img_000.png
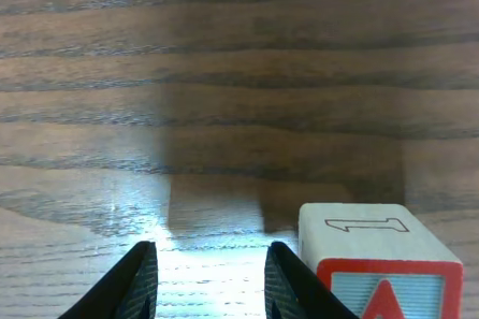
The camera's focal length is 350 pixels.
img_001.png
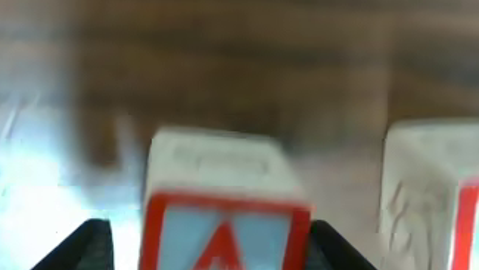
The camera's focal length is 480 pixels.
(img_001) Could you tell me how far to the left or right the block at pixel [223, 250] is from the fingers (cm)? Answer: Right 0.5 cm.
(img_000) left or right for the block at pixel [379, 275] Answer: Right.
